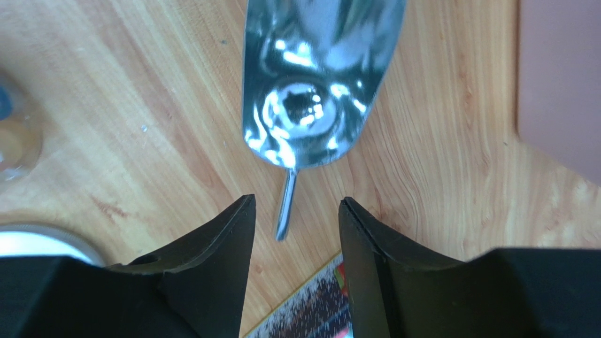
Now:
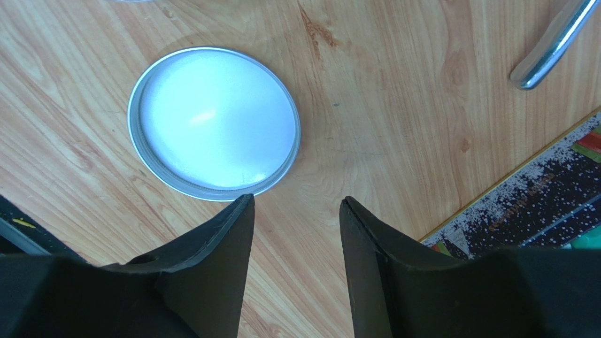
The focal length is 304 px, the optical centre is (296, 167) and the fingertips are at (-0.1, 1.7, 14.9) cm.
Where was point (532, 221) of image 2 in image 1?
[301, 332]
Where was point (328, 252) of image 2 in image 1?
out of view
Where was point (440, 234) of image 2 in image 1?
[257, 332]
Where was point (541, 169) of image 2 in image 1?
[317, 285]
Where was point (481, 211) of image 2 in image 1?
[281, 314]
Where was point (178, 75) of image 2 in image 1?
out of view
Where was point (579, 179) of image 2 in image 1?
[329, 299]
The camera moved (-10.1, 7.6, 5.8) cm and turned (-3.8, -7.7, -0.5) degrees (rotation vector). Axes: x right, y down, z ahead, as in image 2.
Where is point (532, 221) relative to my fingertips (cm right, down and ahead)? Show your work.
Same point in image 1: (301, 332)
Lens distortion: small
Without the rotation = (301, 332) rotated by (3.8, 7.7, 0.5) degrees = (340, 309)
Parallax in x = 340 − 532 = -192 px
Pixels from centre = 340 − 296 = 44 px
Depth = (focal length × move right − pixels from centre × move ahead) ÷ parallax = (304 × (-10.1) − 44 × 5.8) ÷ (-192) = (-3070.4 − 255.2) ÷ (-192) = -3325.6 ÷ (-192) = 17.3 cm
Right of the camera ≈ 13.6 cm
Down from the camera ≈ 3.1 cm
Offset = (right, down, depth) − fingertips = (13.6, 3.1, 17.3) − (-0.1, 1.7, 14.9) = (13.7, 1.4, 2.4) cm
Between the fingers? no
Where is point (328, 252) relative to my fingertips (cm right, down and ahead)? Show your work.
Same point in image 1: out of view, so can't triangulate
Depth ≈ 22.4 cm
Right of the camera = (x − centre x) × depth ÷ focal length = (328 − 296) × 22.4 ÷ 304 = 2.4 cm
Down from the camera = (y − centre y) × depth ÷ focal length = (252 − 167) × 22.4 ÷ 304 = 6.3 cm
Offset = (right, down, depth) − fingertips = (2.4, 6.3, 22.4) − (-0.1, 1.7, 14.9) = (2.5, 4.6, 7.5) cm
Between the fingers? no
